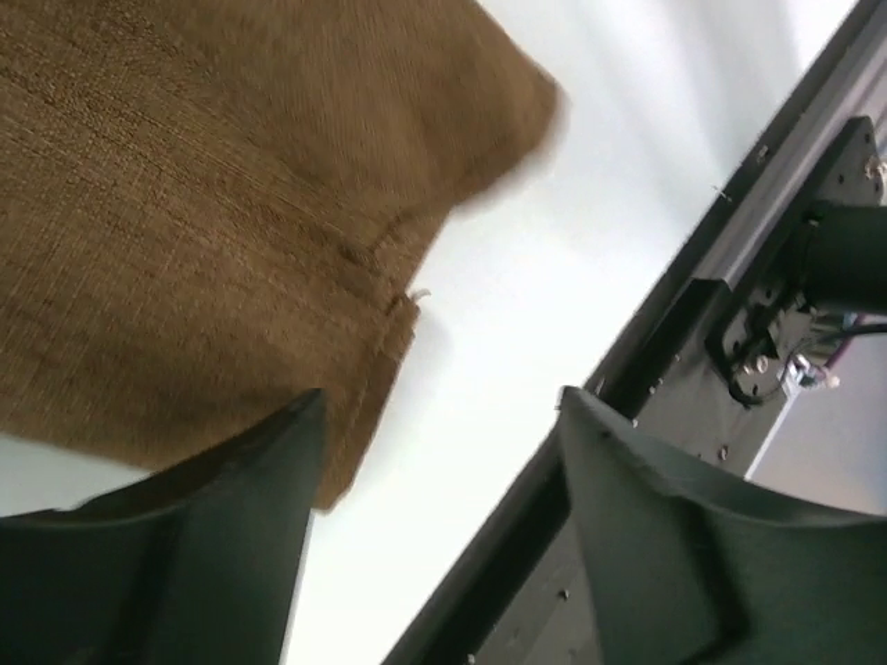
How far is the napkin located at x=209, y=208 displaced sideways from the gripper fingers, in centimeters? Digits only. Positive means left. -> +6.1
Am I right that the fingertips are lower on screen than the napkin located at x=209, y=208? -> yes
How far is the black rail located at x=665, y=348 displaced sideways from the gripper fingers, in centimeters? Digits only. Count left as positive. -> -11.7
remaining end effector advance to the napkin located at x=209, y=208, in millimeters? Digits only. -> 34
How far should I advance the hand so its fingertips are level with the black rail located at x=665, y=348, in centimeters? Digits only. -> 9.1
